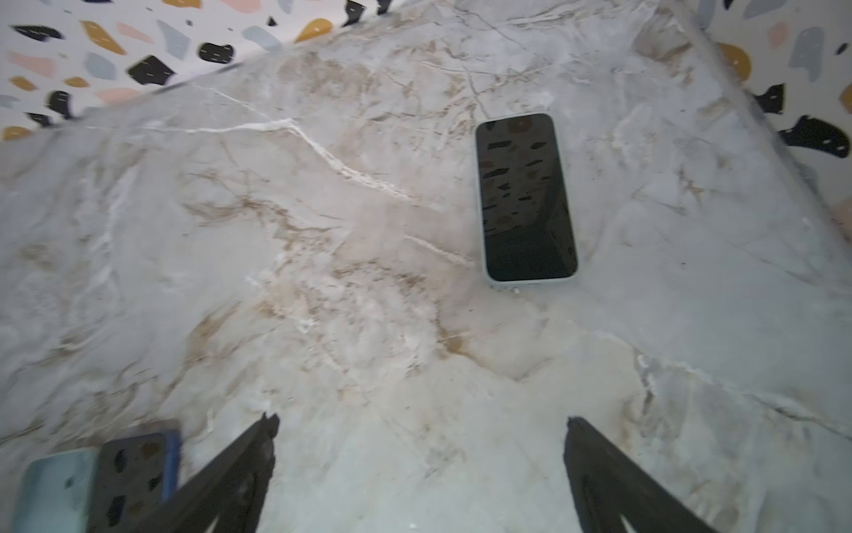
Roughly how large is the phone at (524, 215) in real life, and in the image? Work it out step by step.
True size ≈ 14.7 cm
Endpoints: (512, 116), (533, 282)
Apparent size = √((533 − 512)² + (282 − 116)²) = 167 px
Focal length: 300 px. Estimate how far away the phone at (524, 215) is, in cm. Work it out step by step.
Depth = focal length × true size ÷ apparent size = 300 × 14.7 ÷ 167 = 26.4 cm
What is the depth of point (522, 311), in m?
0.23
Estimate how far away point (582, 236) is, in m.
0.24
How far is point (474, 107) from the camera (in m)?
0.30
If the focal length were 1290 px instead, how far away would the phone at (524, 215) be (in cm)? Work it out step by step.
Depth = focal length × true size ÷ apparent size = 1290 × 14.7 ÷ 167 = 113.6 cm
